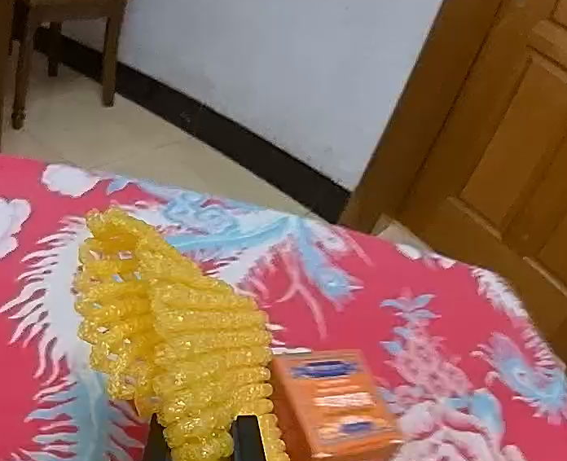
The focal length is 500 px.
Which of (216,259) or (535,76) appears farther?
(535,76)

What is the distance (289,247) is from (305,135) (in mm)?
1202

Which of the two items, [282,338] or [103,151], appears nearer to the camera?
[282,338]

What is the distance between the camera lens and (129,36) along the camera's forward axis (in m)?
1.687

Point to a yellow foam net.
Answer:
[176,337]

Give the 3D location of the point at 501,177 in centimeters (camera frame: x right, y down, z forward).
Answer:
(68.4, -18.1, 147.1)

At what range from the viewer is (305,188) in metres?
1.554

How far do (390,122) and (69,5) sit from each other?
0.982 metres

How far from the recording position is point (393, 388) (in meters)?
0.267

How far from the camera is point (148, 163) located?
1.469 metres

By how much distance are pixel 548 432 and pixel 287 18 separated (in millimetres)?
1352

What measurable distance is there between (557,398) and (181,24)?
1.586 meters

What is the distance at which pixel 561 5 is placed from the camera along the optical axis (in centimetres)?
121.5

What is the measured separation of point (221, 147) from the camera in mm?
1656

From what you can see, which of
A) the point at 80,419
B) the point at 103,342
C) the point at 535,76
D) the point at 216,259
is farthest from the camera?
the point at 535,76

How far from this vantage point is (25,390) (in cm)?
18.2

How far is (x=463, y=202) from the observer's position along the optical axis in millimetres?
1560

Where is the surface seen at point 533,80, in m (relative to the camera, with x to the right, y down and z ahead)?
(0.754, -0.465, 1.333)
